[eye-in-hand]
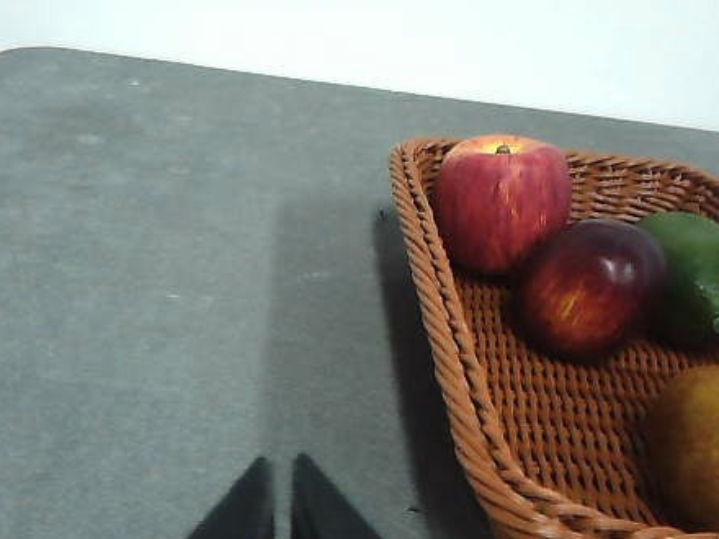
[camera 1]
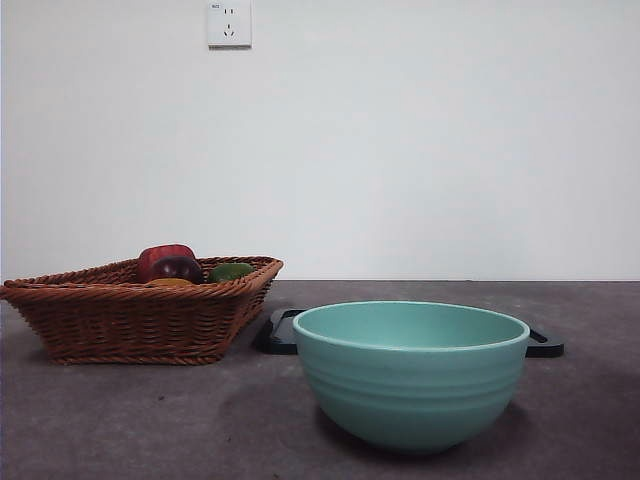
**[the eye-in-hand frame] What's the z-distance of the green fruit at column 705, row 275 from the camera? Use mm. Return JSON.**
{"estimate_mm": 337}

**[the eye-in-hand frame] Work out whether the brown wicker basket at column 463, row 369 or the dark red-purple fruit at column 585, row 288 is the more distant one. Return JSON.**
{"estimate": "dark red-purple fruit"}

